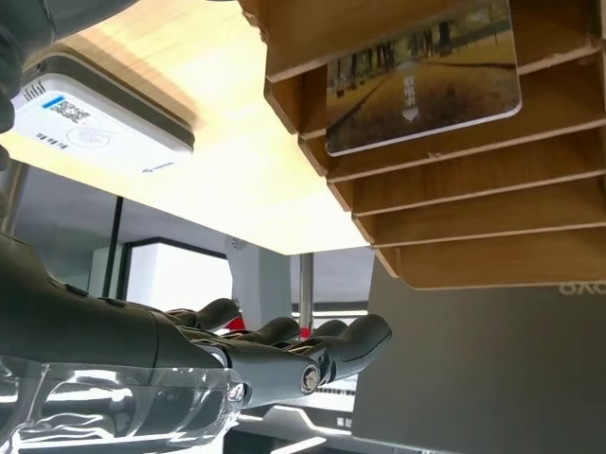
How far is the room key near column 423, row 81 away from the surface at column 238, row 288 (centimeters)?
=> 152.8 centimeters
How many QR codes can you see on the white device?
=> Just one
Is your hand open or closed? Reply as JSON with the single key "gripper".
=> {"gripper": "open"}
At what distance from the camera does the room key near column 423, row 81 appear (centimeters)?
=> 12.3 centimeters
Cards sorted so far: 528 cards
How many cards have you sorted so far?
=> 528 cards
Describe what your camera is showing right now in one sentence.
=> A dark robotic hand reaches out beside a light wooden surface that has a slotted wooden rack with a picture card in it and a white device with a QR code, and the view appears upside down.
